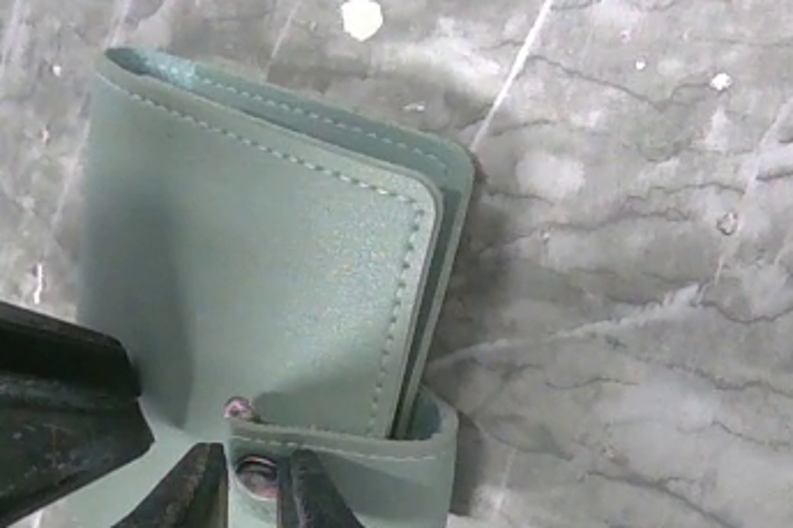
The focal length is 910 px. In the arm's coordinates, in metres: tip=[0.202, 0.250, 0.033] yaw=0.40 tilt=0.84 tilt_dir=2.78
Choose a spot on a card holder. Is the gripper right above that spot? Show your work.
Card holder: pixel (266, 254)
Where the gripper would land: (294, 441)
Gap right in the picture ≈ -0.005 m
Gap up in the picture ≈ 0.031 m
Picture right, in the arm's axes = (cos(yaw), sin(yaw)) = (cos(0.40), sin(0.40)) = (0.921, 0.389)
Picture up, in the arm's axes = (-sin(yaw), cos(yaw)) = (-0.389, 0.921)
Move = gap right * picture right + gap up * picture up = -0.005 * (0.921, 0.389) + 0.031 * (-0.389, 0.921) = (-0.017, 0.027) m
Target = tip + move = (0.202, 0.250) + (-0.017, 0.027) = (0.185, 0.277) m
Length of the move = sqrt((-0.017)^2 + 0.027^2) = 0.032 m
Lined up (within 0.02 m)? 0.032 >= 0.02, so no
